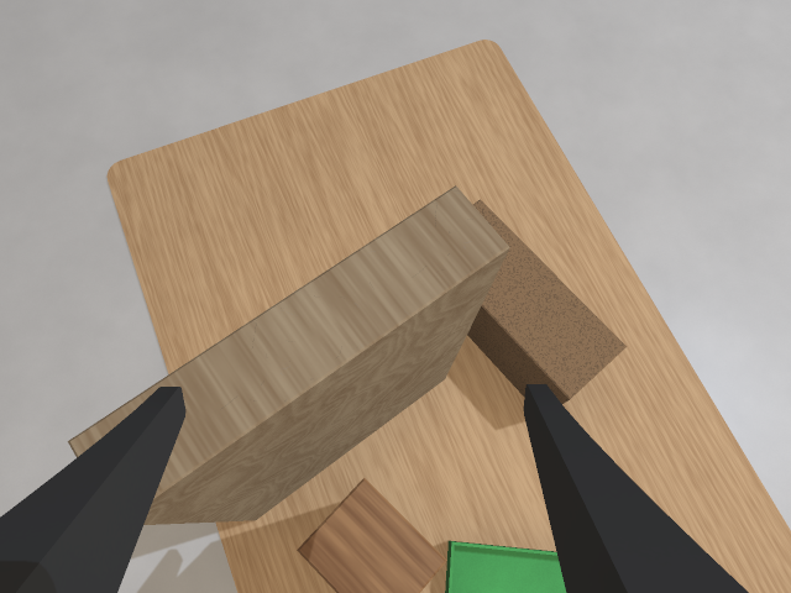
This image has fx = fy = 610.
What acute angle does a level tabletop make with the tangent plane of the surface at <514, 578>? 0 deg.
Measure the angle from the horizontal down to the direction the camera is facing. 70 deg.
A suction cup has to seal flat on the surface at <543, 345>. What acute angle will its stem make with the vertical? 0 deg.
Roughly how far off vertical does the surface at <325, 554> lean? 90 deg.
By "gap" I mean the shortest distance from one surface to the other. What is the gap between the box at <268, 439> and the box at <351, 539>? 27 millimetres.
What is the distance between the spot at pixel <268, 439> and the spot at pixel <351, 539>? 48 millimetres.
